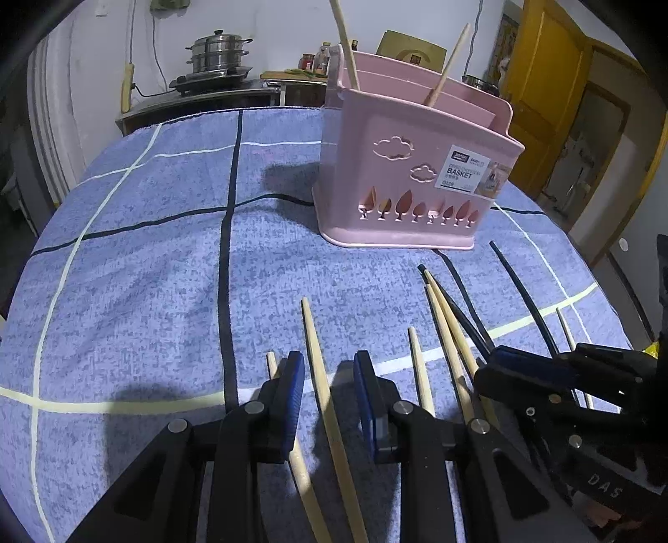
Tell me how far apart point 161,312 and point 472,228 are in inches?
9.60

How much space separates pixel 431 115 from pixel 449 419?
0.170 m

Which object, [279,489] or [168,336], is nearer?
[279,489]

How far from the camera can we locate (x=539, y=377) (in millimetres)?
96

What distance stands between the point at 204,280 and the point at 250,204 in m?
0.082

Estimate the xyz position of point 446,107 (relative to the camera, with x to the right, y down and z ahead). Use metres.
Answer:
(0.088, -0.142, 0.145)

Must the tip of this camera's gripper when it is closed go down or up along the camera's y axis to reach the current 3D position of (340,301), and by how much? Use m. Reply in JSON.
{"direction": "up", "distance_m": 0.029}

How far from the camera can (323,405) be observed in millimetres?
115

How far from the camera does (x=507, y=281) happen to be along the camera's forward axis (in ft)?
0.626

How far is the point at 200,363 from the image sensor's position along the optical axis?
0.116 metres

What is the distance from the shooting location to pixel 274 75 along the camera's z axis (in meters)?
0.762

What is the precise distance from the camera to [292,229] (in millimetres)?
184

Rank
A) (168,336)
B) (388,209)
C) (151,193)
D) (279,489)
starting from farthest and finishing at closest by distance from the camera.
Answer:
(151,193) > (388,209) > (168,336) > (279,489)

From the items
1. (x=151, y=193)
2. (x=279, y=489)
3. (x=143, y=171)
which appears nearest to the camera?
(x=279, y=489)

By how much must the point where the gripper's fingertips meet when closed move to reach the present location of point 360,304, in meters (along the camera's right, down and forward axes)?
(0.018, -0.027, 0.024)

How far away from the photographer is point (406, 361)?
5.33 inches

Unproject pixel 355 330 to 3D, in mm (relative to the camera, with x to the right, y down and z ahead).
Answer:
(14, 21, 143)

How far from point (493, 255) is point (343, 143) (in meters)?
0.174

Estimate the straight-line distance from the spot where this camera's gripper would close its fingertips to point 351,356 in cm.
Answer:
1.1

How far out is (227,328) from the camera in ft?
0.427

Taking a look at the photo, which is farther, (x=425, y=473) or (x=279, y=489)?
(x=279, y=489)

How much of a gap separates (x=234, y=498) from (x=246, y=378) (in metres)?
0.077

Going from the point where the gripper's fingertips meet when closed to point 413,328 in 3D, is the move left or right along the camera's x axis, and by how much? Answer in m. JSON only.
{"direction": "right", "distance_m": 0.049}

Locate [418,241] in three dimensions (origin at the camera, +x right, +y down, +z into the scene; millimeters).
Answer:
(69, -40, 194)

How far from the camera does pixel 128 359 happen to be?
0.107 meters

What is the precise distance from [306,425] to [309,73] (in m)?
1.190

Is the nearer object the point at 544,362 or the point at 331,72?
the point at 544,362
